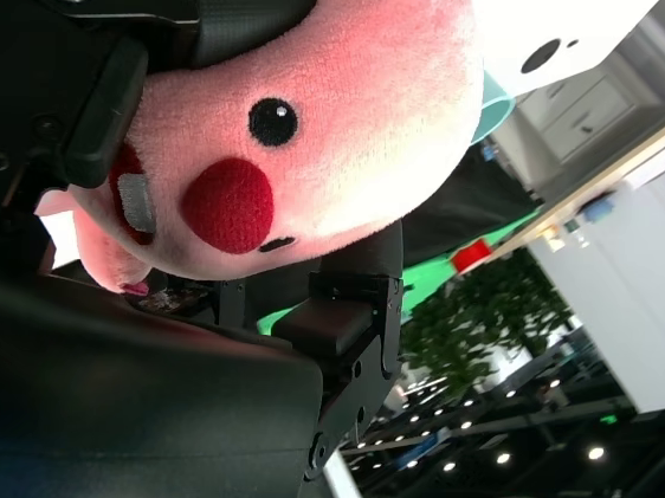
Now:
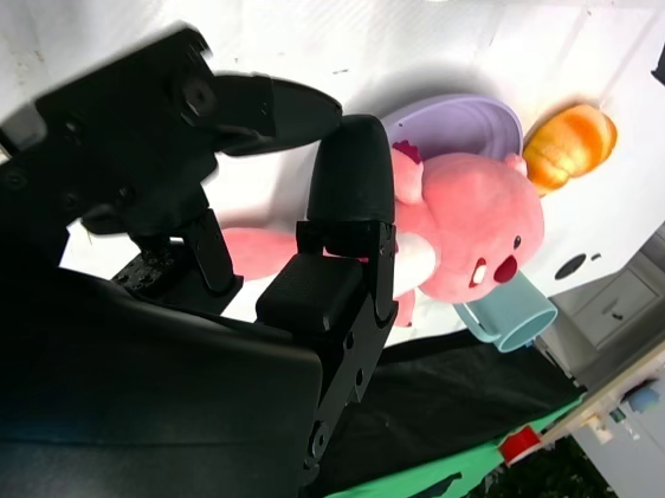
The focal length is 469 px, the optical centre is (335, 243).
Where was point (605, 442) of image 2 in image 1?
[556, 250]
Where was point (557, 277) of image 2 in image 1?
[524, 70]
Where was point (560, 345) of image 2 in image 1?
[524, 161]
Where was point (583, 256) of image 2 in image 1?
[557, 42]
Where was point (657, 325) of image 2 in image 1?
[625, 137]
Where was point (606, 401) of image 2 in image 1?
[563, 213]
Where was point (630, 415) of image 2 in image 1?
[583, 226]
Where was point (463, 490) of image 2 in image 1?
[418, 297]
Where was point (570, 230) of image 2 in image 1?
[546, 1]
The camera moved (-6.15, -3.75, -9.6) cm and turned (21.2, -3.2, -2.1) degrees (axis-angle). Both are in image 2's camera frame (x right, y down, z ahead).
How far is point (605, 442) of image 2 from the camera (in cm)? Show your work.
Match in image 1: (556, 250)
Lens distortion: small
With the camera's turn undone = (556, 250) rotated by (-21.2, 3.2, 2.1) degrees = (606, 446)
Disparity in y = 446 - 442 = 4 px, too small to triangulate
Estimated depth ≈ 237.6 cm
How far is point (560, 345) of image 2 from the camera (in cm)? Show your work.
Match in image 1: (524, 161)
Lens distortion: small
With the camera's turn undone = (524, 161) rotated by (-21.2, 3.2, 2.1) degrees = (557, 345)
Disparity in x = 557 - 560 = -3 px, too small to triangulate
Estimated depth ≈ 232.4 cm
